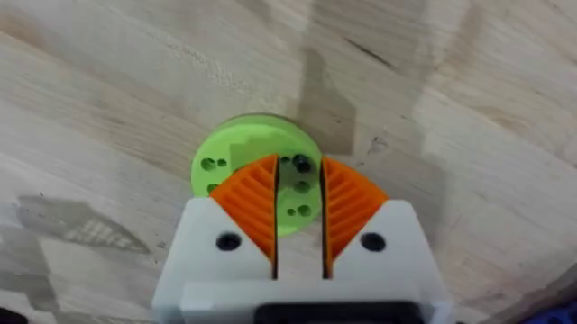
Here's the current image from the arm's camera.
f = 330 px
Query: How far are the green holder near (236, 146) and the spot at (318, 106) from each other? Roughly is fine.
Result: 56 millimeters
